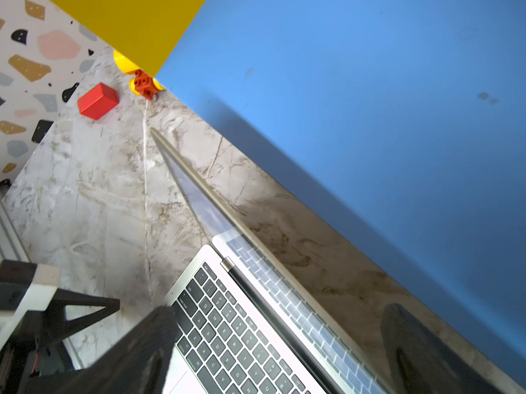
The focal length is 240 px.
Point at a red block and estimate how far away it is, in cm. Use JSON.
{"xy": [98, 100], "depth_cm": 40.1}
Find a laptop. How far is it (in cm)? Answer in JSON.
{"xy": [262, 340], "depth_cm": 27.9}
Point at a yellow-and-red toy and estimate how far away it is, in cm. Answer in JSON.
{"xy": [145, 86], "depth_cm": 37.2}
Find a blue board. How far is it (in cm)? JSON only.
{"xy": [421, 98], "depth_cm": 14.0}
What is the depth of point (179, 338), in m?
0.313
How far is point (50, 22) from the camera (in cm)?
42.9
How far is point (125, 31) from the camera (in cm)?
17.2
